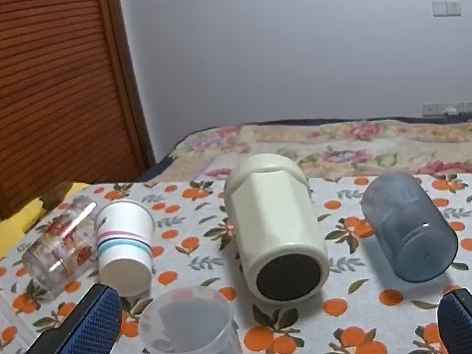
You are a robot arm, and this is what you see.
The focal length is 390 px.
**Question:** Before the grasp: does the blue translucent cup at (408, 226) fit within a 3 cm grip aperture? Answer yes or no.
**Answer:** no

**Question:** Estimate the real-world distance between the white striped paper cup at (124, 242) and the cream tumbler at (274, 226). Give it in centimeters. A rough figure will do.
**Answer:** 15 cm

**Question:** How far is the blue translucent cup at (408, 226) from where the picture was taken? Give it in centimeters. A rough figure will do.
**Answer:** 30 cm

